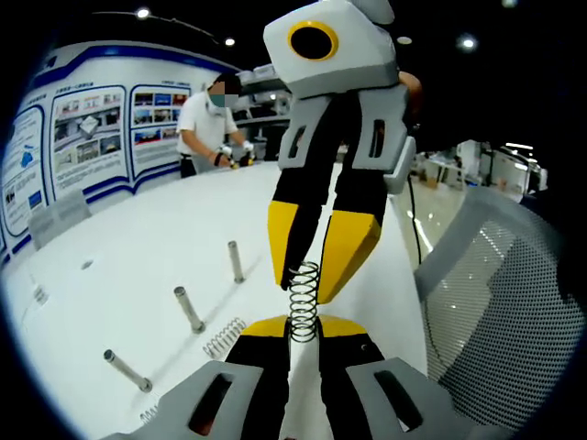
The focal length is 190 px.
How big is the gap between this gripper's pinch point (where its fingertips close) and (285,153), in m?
0.10

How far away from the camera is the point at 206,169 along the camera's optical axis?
1301mm

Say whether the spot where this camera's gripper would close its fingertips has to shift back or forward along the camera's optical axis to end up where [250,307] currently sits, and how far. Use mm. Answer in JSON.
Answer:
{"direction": "forward", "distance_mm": 91}

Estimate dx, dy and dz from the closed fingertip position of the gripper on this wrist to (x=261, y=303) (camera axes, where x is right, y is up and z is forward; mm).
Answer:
(-47, -34, 97)

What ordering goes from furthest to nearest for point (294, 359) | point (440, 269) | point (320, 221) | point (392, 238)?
point (320, 221), point (392, 238), point (440, 269), point (294, 359)

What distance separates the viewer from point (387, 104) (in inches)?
3.38

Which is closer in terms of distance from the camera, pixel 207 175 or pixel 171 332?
pixel 171 332

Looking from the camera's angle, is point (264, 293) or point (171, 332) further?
point (264, 293)

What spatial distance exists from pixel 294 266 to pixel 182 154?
5.238 feet

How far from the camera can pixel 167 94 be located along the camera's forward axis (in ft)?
5.28

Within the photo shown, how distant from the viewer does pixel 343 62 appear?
0.08 m

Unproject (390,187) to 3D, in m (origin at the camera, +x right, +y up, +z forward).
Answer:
(0.045, 0.018, 0.086)

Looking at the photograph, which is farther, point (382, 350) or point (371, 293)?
point (371, 293)

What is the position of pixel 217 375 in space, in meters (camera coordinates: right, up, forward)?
(-0.029, -0.055, 0.051)

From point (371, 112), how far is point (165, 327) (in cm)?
27.2

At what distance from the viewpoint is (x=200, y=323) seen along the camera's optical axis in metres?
0.17

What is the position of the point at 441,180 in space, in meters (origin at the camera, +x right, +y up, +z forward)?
(3.574, 1.125, 3.813)

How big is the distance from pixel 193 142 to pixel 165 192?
498mm

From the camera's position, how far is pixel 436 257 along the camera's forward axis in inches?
8.90

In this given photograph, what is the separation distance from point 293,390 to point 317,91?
0.23 metres

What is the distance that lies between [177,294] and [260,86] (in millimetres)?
2845

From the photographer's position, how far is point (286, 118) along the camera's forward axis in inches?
78.76

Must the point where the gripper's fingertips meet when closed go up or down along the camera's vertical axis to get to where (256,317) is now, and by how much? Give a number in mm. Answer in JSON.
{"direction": "down", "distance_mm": 43}

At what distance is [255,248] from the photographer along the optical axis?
32.5cm

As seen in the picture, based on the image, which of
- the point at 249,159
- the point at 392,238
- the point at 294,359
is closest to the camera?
the point at 294,359

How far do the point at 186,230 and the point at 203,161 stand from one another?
1.09 m

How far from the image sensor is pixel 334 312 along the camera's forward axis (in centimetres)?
20.1
